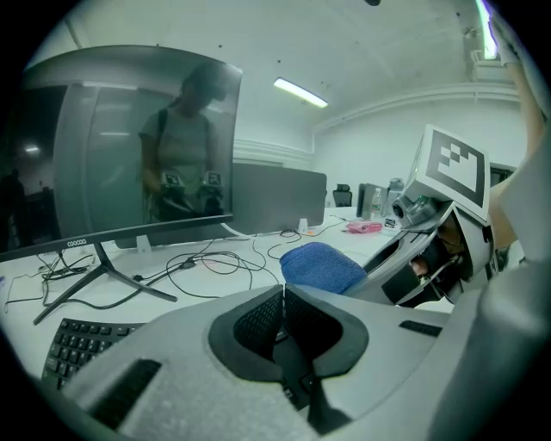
camera to the spot at [283, 215] longer than camera to the spot at [261, 135]?

nope

camera to the spot at [249, 191] longer than camera to the spot at [238, 251]?

yep

Find the depth of the spot at [369, 177].

2.41 m

depth of the spot at [374, 119]

2.02 m

Based on this photo, what's the distance between the spot at [374, 119] and the spot at [369, 177]?

1.34 m

